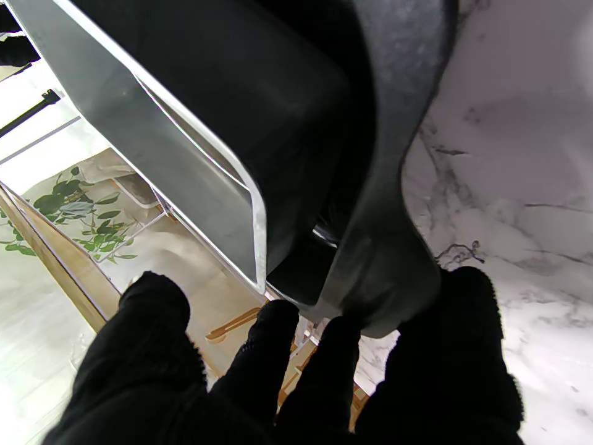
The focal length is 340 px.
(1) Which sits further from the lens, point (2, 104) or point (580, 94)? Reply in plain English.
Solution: Checking point (580, 94) against point (2, 104), the farther from the camera turns out to be point (2, 104).
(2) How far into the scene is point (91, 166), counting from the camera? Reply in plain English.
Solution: The camera sees point (91, 166) at a depth of 104.1 cm.
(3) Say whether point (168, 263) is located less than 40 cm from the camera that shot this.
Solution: No
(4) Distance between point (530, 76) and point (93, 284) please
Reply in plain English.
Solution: Measured point to point, point (530, 76) and point (93, 284) are 44.5 cm apart.
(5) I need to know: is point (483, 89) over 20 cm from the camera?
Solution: No
